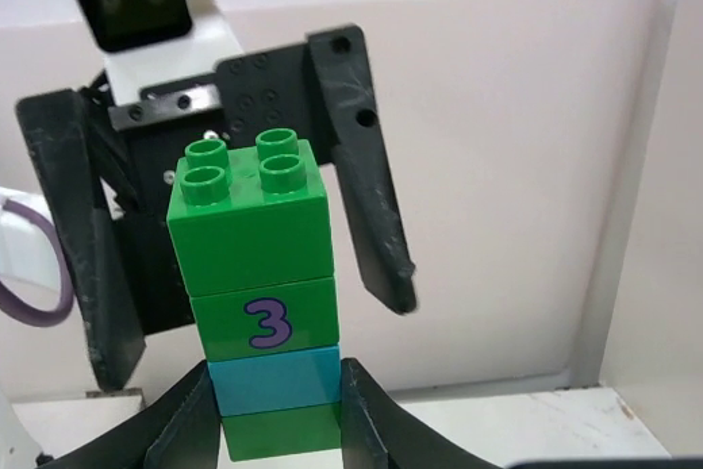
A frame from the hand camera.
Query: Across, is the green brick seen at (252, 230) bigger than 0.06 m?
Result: Nope
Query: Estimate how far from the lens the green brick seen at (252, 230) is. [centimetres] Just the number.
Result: 10.7
